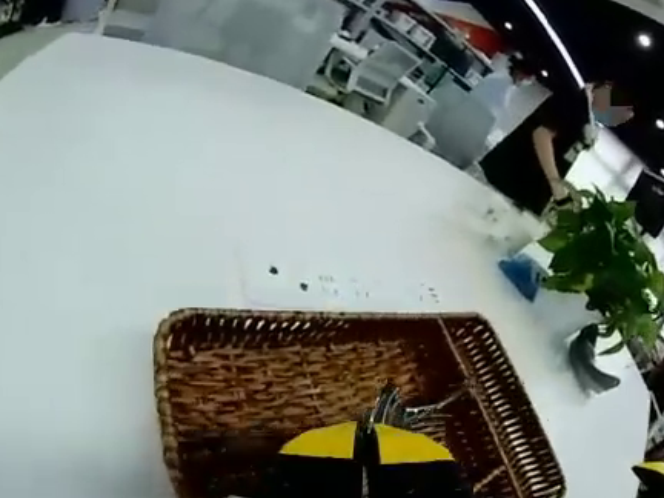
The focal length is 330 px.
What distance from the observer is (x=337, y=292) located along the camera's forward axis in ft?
1.083

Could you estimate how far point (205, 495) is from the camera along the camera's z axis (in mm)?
139

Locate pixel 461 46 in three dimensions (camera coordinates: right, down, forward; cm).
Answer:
(131.0, -219.3, 277.5)

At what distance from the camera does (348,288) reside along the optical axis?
345 millimetres

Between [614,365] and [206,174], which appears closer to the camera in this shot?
[206,174]

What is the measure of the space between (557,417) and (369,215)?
1.497ft

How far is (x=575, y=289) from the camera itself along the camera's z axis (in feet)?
1.584

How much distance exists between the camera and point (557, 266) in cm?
49.4

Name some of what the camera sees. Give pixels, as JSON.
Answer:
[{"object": "white desk", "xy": [89, 222]}]

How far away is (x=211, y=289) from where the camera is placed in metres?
0.256

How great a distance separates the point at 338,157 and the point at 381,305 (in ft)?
1.045

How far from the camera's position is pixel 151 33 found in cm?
55.2

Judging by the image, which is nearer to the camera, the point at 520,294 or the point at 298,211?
the point at 298,211

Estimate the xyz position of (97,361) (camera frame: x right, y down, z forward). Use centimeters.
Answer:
(-15.9, 7.1, 16.5)

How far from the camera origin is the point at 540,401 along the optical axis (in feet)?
1.268

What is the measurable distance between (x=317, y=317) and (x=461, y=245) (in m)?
0.462

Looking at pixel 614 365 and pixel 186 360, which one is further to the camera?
pixel 614 365

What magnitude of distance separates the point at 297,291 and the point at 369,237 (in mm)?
169
